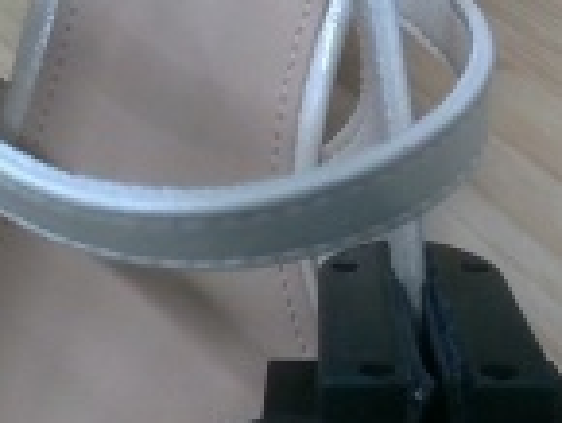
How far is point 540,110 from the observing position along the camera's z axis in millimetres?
170

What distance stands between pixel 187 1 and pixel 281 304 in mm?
67

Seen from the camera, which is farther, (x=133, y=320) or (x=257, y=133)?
(x=257, y=133)

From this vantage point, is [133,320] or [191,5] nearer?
[133,320]

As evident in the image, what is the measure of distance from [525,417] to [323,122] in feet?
0.32

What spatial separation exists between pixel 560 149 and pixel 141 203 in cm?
10.9

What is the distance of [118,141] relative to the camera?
163mm

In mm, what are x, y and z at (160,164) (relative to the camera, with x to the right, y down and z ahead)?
(-22, -9, 161)

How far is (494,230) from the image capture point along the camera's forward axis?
155mm

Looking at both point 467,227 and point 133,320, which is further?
point 467,227

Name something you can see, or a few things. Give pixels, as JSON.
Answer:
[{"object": "white slingback leather shoe", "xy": [137, 199]}]

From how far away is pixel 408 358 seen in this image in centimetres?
8.2

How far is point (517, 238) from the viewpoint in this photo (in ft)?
0.51

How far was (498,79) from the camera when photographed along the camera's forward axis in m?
0.17

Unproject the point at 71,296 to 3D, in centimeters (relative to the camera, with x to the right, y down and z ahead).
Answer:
(-3.4, 1.4, 13.7)

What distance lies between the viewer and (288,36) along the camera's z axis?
16.8cm

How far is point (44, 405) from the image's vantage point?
125 mm
